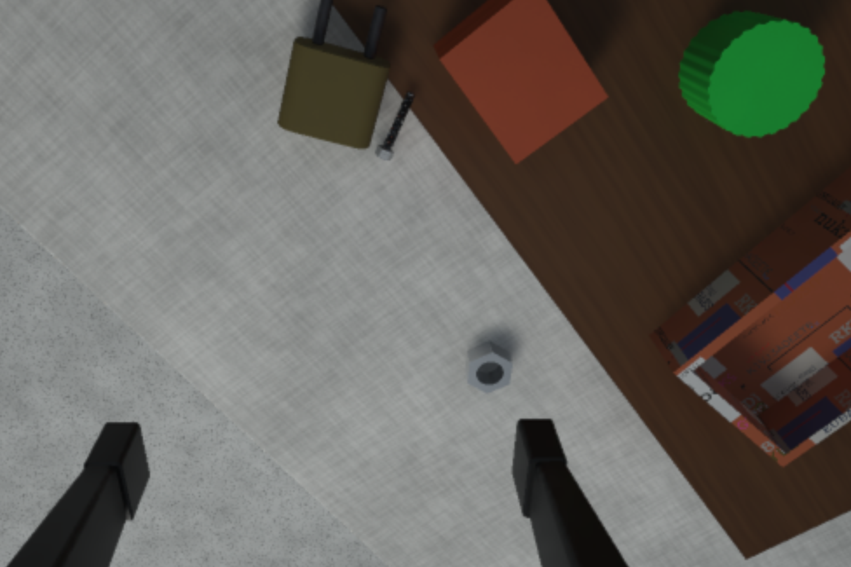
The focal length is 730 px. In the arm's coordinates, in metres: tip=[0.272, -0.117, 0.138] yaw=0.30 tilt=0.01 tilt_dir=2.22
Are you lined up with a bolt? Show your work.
Bolt: at (394, 128)
Going straight down, the gripper lands at: (349, 203)
Gap right in the image: about 0.018 m
Gap up in the image: about 0.032 m
Image right, in the arm's axes = (cos(yaw), sin(yaw)) = (cos(0.30), sin(0.30)) = (0.955, 0.296)
Image up, in the arm's axes = (-sin(yaw), cos(yaw)) = (-0.296, 0.955)
Move = gap right * image right + gap up * image up = 0.018 * (0.955, 0.296) + 0.032 * (-0.296, 0.955) = (0.008, 0.036) m
Target = tip + move = (0.272, -0.117) + (0.008, 0.036) = (0.280, -0.081) m
Distance to move = sqrt(0.008^2 + 0.036^2) = 0.037 m
Lined up (within 0.02 m)? 0.037 >= 0.02, so no
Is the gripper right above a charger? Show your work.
Charger: at (335, 84)
Going straight down, the gripper lands at: (349, 203)
Gap right in the image: about -0.003 m
Gap up in the image: about 0.051 m
Image right, in the arm's axes = (cos(yaw), sin(yaw)) = (cos(0.30), sin(0.30)) = (0.955, 0.296)
Image up, in the arm's axes = (-sin(yaw), cos(yaw)) = (-0.296, 0.955)
Move = gap right * image right + gap up * image up = -0.003 * (0.955, 0.296) + 0.051 * (-0.296, 0.955) = (-0.018, 0.048) m
Target = tip + move = (0.272, -0.117) + (-0.018, 0.048) = (0.254, -0.069) m
Distance to move = sqrt((-0.018)^2 + 0.048^2) = 0.051 m
Lined up (within 0.02 m)? 0.051 >= 0.02, so no
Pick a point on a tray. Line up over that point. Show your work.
Tray: at (823, 321)
Going straight down, the gripper lands at: (349, 203)
Gap right in the image: about 0.208 m
Gap up in the image: about -0.055 m
Image right, in the arm's axes = (cos(yaw), sin(yaw)) = (cos(0.30), sin(0.30)) = (0.955, 0.296)
Image up, in the arm's axes = (-sin(yaw), cos(yaw)) = (-0.296, 0.955)
Move = gap right * image right + gap up * image up = 0.208 * (0.955, 0.296) + (-0.055) * (-0.296, 0.955) = (0.215, 0.009) m
Target = tip + move = (0.272, -0.117) + (0.215, 0.009) = (0.487, -0.108) m
Distance to move = sqrt(0.215^2 + 0.009^2) = 0.215 m
Already lined up (within 0.02 m)? 0.215 >= 0.02, so no
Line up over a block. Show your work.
Block: at (520, 68)
Going straight down, the gripper lands at: (349, 203)
Gap right in the image: about 0.059 m
Gap up in the image: about 0.058 m
Image right, in the arm's axes = (cos(yaw), sin(yaw)) = (cos(0.30), sin(0.30)) = (0.955, 0.296)
Image up, in the arm's axes = (-sin(yaw), cos(yaw)) = (-0.296, 0.955)
Move = gap right * image right + gap up * image up = 0.059 * (0.955, 0.296) + 0.058 * (-0.296, 0.955) = (0.039, 0.073) m
Target = tip + move = (0.272, -0.117) + (0.039, 0.073) = (0.311, -0.044) m
Distance to move = sqrt(0.039^2 + 0.073^2) = 0.083 m
Already lined up (within 0.02 m)? 0.083 >= 0.02, so no
